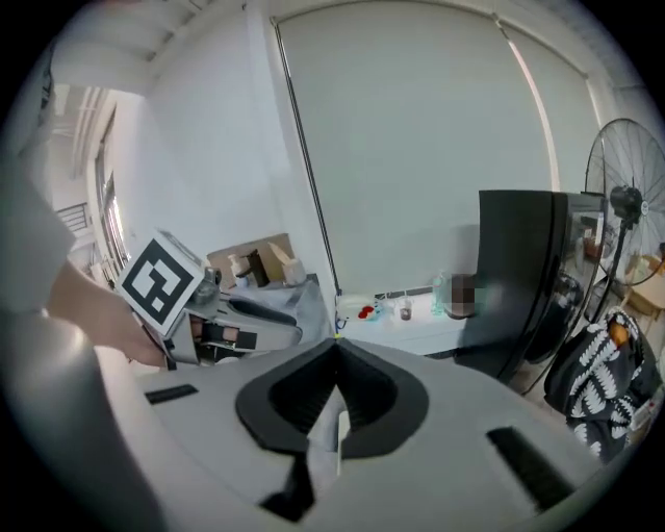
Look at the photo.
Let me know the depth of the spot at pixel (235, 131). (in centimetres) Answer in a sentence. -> In camera coordinates, the spot at pixel (235, 131) has a depth of 56 centimetres.
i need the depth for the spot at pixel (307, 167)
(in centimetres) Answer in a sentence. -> The depth of the spot at pixel (307, 167) is 77 centimetres.
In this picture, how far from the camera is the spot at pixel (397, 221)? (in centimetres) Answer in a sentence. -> The spot at pixel (397, 221) has a depth from the camera of 80 centimetres.
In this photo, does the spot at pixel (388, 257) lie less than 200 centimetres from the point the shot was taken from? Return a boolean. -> True
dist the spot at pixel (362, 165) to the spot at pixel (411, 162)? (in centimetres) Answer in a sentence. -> The distance of the spot at pixel (362, 165) from the spot at pixel (411, 162) is about 26 centimetres.
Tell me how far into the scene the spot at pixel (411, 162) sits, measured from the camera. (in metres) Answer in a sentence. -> The distance between the lens and the spot at pixel (411, 162) is 0.67 metres.
